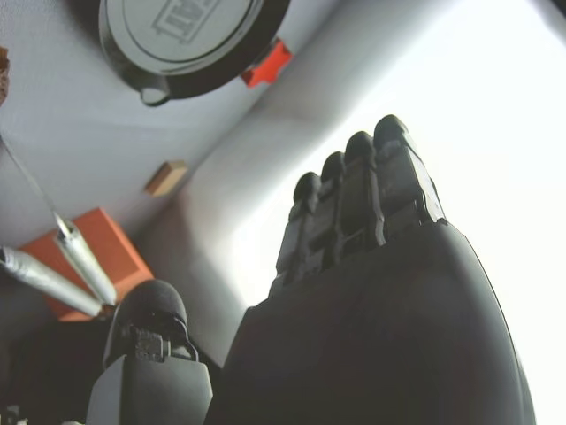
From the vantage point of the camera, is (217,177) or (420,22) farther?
(217,177)

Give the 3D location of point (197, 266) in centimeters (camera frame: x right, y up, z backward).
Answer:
(-18.1, -7.1, -50.2)

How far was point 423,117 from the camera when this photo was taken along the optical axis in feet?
1.12

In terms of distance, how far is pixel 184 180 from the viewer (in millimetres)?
445

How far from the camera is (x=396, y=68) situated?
333 millimetres

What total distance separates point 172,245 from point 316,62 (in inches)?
14.55

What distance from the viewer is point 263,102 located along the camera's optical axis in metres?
0.39

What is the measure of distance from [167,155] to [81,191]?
0.10m

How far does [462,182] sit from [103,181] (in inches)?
16.23

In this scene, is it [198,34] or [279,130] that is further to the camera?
[279,130]

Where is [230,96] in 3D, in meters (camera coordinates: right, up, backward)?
(-0.084, 0.148, -0.336)

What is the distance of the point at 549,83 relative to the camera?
29.7cm

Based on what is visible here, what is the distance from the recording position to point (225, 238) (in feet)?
1.53

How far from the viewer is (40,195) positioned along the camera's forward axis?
27.4cm

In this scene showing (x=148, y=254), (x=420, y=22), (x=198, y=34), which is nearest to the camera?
(x=198, y=34)

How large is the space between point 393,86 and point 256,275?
33.1cm

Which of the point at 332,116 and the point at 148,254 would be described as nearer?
the point at 332,116

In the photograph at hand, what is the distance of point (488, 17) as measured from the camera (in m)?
0.30

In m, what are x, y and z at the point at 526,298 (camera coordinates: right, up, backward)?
(0.284, -0.093, -0.366)

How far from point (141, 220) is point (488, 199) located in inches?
19.60

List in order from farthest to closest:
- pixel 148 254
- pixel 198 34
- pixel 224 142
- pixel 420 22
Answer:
pixel 148 254 → pixel 224 142 → pixel 420 22 → pixel 198 34

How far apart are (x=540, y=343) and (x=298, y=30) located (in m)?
0.49

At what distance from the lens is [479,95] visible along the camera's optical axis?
319 millimetres
